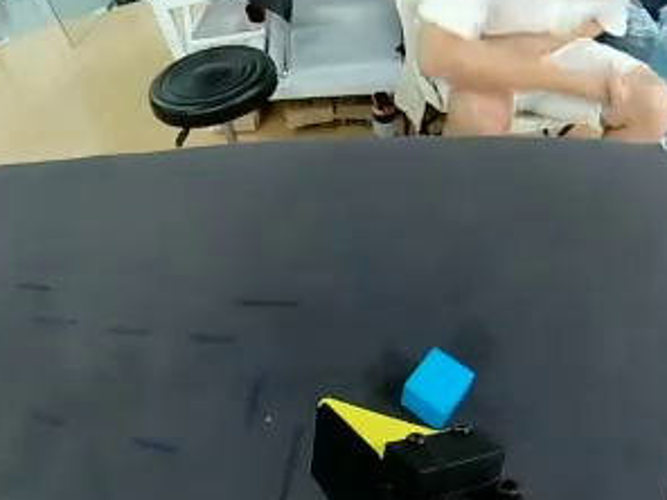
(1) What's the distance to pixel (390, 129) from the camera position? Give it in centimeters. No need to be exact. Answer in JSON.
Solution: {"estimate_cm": 143}
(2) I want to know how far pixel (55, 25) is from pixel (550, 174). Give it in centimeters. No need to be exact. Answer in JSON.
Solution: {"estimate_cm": 410}
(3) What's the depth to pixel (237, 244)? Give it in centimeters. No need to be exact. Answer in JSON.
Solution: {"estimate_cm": 37}
